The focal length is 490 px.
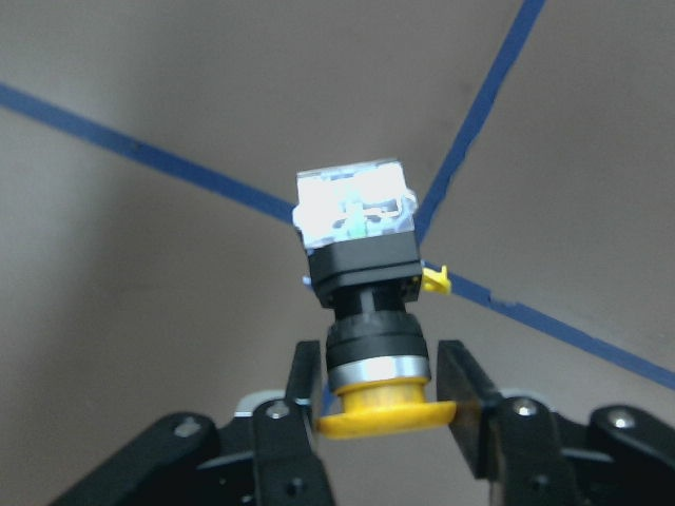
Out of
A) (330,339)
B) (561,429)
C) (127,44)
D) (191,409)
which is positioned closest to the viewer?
(561,429)

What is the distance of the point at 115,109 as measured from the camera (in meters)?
0.221

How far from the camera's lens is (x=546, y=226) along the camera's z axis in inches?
10.07

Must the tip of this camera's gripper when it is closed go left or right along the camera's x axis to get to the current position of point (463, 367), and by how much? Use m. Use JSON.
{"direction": "right", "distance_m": 0.020}

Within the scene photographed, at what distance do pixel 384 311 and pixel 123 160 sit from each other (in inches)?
5.99

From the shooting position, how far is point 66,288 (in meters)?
0.231

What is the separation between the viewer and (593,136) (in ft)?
0.828

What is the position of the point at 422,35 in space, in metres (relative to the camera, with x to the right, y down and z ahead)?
(0.036, -0.103, 0.235)

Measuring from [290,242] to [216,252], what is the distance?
0.116 ft

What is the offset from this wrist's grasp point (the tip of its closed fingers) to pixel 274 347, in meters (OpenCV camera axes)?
(-0.047, 0.009, 0.087)

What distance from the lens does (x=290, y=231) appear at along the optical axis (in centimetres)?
23.9

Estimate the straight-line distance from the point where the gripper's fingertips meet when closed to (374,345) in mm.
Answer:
28

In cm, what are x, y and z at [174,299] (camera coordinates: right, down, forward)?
(-8.3, 2.3, 23.7)

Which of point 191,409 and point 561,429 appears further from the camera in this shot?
point 191,409

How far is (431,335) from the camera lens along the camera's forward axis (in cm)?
25.5

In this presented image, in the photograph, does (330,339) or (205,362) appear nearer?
(330,339)

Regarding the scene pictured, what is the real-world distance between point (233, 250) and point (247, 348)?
0.161 feet

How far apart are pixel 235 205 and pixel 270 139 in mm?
35

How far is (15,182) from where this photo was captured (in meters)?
0.221

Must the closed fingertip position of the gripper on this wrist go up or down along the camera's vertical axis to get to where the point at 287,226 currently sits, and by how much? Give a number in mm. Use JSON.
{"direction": "up", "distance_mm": 51}

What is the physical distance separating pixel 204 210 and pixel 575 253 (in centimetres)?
19.1

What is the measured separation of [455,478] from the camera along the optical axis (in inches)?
10.56

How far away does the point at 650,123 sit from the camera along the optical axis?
0.256 m

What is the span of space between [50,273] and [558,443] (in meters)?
0.225

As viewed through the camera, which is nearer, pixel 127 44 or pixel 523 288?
pixel 127 44

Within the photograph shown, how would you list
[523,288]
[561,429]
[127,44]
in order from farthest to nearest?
[523,288] > [127,44] > [561,429]

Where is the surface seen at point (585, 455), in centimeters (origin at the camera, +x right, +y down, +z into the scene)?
(4.8, 4.1, 9.8)
